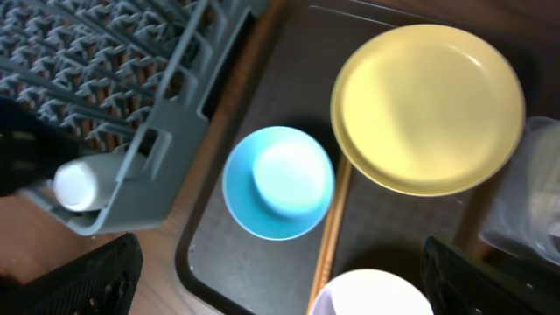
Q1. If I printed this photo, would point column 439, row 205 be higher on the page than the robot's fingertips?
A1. Yes.

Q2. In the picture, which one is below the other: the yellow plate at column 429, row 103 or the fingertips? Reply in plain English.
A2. The fingertips appear below the yellow plate at column 429, row 103 in the picture.

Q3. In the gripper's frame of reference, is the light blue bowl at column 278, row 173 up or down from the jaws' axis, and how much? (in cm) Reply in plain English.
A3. You'd move 8.9 cm down.

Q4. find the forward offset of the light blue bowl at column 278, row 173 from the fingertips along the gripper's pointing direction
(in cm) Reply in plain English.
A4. Looks like 23.0 cm.

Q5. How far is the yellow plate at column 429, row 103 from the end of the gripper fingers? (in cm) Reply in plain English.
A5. Roughly 29.2 cm.

